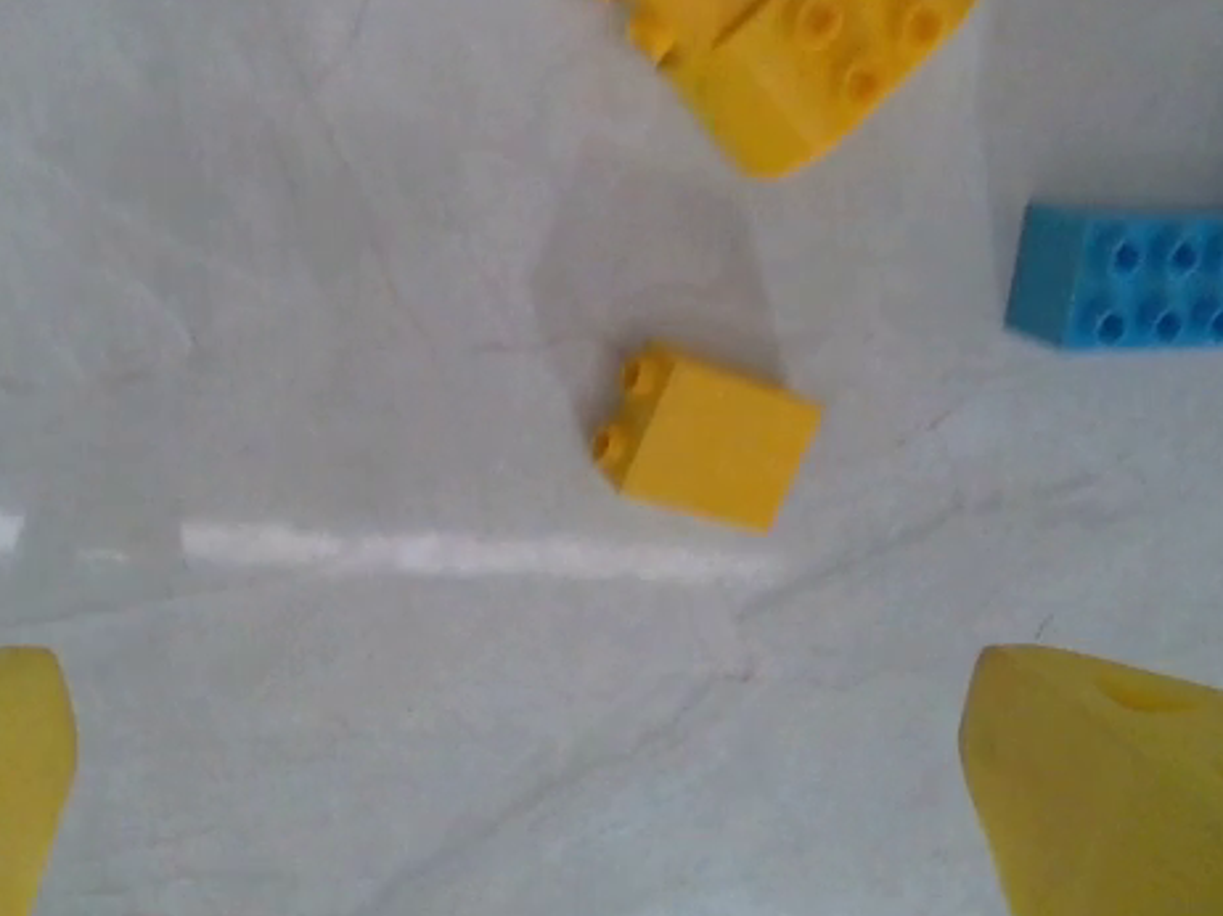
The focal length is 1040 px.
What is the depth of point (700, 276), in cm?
22.7
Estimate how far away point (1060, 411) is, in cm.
26.3
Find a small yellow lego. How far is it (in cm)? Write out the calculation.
Position in the image: (708, 435)
Opposite edges: (616, 409), (795, 474)
Span in pixels = sqrt((795 - 616)**2 + (474 - 409)**2) = 190 px
Real span ~ 4.2 cm
Depth = focal length * real span / span in pixels = 1040 * 4.2 / 190 = 23.0 cm
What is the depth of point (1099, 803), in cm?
7.4
